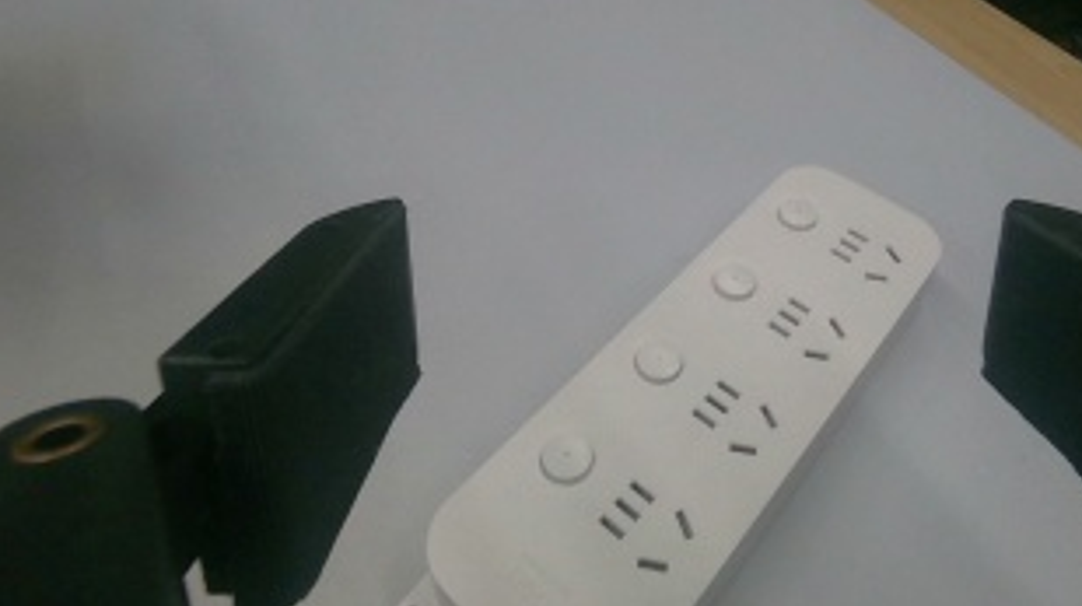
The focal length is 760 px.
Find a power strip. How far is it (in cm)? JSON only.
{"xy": [607, 513], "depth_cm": 20.7}
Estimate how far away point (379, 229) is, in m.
0.085
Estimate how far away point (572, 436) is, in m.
0.220
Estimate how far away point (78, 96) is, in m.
0.363
